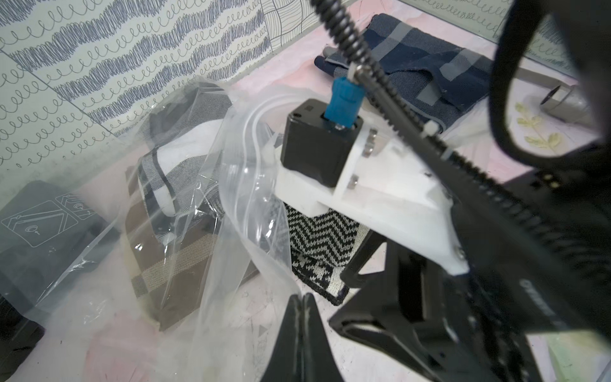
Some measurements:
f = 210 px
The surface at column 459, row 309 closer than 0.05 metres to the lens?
no
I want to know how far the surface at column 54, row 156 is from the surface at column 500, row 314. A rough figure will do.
Around 0.67 metres, point to point.
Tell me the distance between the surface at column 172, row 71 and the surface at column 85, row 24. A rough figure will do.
Roughly 0.13 metres in a straight line.
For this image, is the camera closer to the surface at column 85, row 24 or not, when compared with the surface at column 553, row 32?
yes
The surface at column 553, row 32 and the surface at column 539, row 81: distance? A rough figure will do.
My estimate is 0.14 metres.
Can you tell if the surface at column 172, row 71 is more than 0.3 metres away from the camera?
yes
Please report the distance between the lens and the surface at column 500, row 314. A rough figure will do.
That's 0.09 metres.
